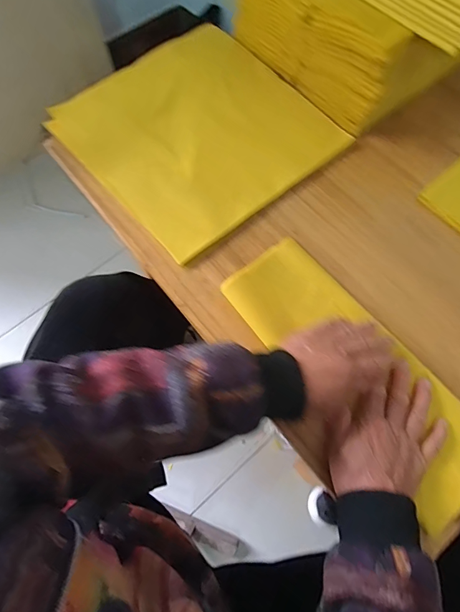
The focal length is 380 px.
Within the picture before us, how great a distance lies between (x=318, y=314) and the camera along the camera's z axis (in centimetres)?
42.3

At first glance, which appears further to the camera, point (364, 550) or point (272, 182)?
point (272, 182)

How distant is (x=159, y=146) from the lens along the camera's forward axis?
0.506 metres

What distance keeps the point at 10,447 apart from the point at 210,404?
135mm

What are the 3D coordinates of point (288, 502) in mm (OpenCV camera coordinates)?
(116, 392, 757)

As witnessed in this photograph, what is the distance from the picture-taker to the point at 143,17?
3.544 feet

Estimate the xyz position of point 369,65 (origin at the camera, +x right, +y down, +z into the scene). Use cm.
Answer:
(16.7, -28.7, 44.7)

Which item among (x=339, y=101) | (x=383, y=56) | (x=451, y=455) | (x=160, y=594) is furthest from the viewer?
(x=339, y=101)

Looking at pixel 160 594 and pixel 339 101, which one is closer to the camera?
pixel 160 594

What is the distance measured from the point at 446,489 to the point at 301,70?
1.796ft

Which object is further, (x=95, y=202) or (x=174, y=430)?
(x=95, y=202)

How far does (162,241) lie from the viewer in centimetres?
46.4

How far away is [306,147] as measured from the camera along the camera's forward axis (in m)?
0.511

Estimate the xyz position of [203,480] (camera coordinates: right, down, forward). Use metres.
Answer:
(-0.056, 0.365, 0.787)

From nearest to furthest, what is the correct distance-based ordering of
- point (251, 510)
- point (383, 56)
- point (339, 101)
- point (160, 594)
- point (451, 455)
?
1. point (160, 594)
2. point (451, 455)
3. point (383, 56)
4. point (339, 101)
5. point (251, 510)

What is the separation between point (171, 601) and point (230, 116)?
0.537 metres

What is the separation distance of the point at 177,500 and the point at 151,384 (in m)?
0.587

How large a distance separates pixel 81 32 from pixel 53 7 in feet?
0.324

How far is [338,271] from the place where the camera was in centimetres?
45.8

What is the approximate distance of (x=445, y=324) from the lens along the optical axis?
17.25 inches

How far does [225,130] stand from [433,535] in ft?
1.706

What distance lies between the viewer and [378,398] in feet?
1.242

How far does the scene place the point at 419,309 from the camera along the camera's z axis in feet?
1.453
